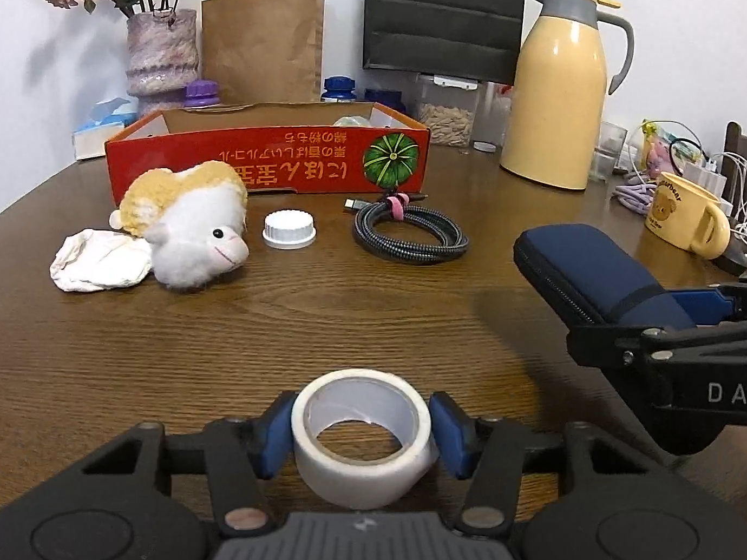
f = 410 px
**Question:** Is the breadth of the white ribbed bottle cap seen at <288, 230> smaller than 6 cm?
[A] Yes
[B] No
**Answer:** A

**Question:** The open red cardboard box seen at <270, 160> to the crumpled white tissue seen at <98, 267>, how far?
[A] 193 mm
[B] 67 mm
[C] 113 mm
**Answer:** A

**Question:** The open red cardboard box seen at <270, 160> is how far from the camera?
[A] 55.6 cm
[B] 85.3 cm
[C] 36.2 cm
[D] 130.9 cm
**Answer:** C

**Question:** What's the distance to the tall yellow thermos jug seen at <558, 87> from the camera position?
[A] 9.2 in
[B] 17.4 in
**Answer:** B

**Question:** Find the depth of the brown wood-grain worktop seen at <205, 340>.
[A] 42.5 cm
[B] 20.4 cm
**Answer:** B

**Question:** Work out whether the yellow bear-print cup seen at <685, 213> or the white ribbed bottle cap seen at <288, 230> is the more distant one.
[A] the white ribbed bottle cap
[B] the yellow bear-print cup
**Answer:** B

